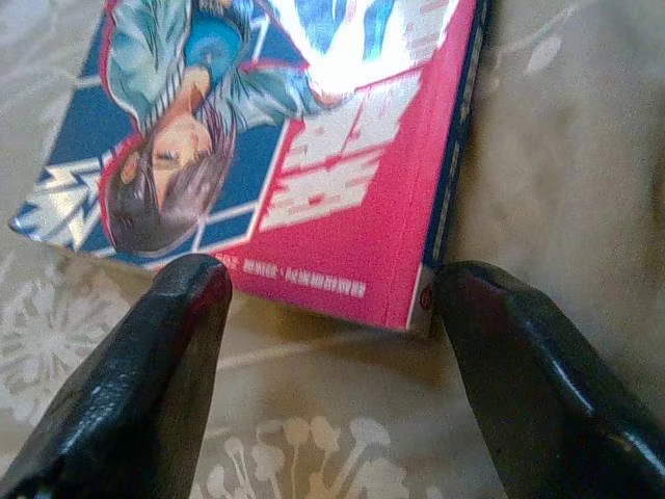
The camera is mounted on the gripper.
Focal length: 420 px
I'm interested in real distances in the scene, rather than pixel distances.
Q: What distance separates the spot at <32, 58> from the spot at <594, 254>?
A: Roughly 250 mm.
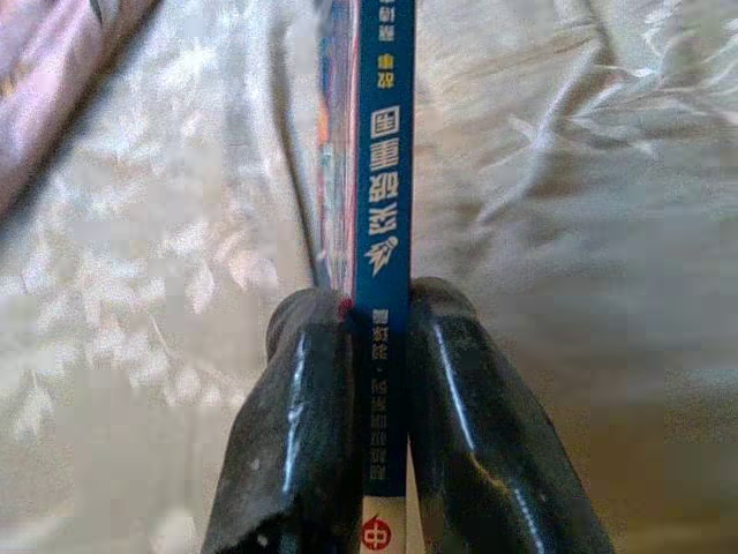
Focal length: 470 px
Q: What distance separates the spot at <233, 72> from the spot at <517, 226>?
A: Roughly 332 mm.
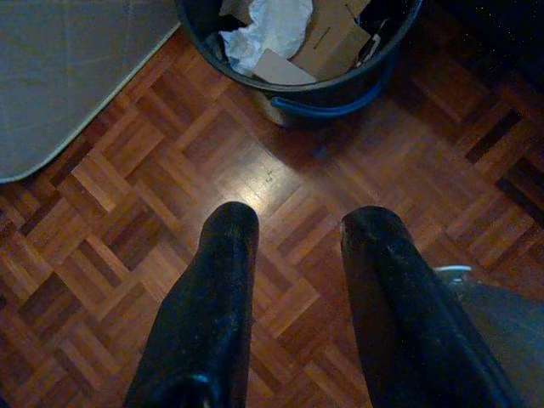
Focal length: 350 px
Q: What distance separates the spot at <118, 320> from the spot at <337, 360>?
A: Roughly 445 mm.
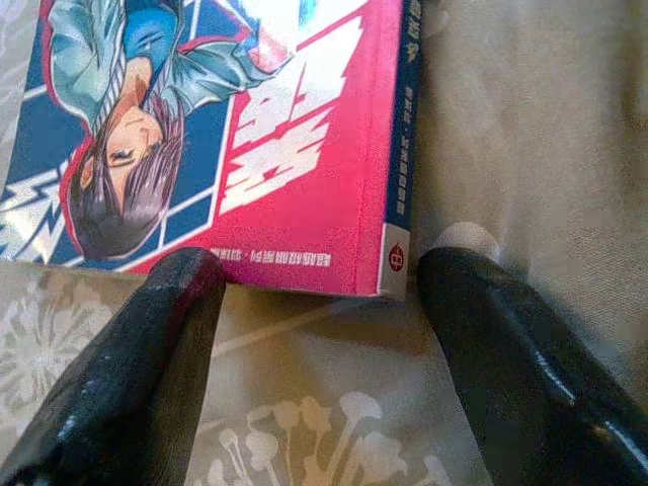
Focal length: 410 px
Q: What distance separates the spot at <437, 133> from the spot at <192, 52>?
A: Roughly 79 mm.
